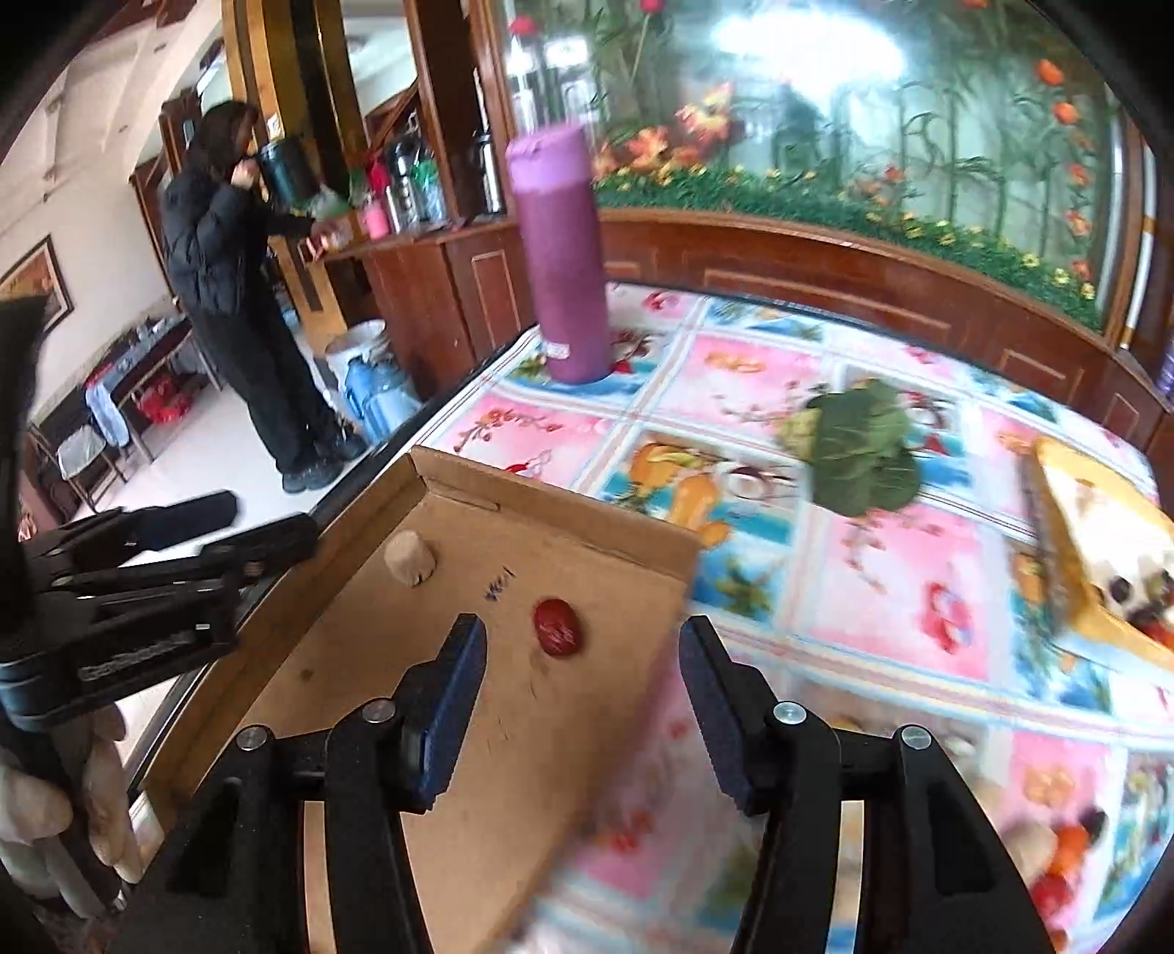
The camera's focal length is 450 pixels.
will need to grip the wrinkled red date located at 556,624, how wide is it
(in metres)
0.021 metres
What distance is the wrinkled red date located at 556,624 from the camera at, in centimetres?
20.8 centimetres
